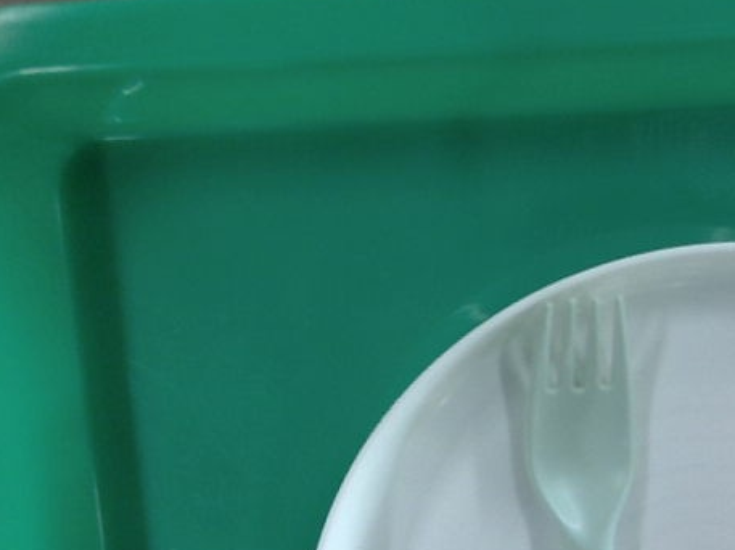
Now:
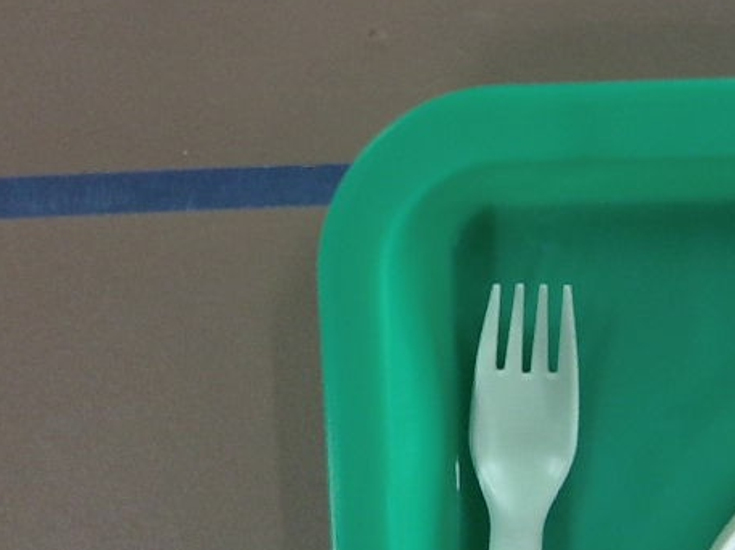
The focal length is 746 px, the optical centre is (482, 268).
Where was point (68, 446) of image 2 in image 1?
out of view
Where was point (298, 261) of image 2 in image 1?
out of view
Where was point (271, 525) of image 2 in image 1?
out of view
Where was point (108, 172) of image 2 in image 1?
out of view
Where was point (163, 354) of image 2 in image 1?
out of view
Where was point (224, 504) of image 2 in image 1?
out of view
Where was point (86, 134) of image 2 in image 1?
out of view
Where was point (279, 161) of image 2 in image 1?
out of view
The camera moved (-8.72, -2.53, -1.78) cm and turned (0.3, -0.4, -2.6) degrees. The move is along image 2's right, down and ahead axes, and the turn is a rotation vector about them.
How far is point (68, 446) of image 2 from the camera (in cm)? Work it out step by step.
Same point in image 1: out of view, so can't triangulate
Estimated depth ≈ 20.7 cm
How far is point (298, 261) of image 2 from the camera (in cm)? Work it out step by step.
Same point in image 1: out of view, so can't triangulate
Estimated depth ≈ 19.9 cm
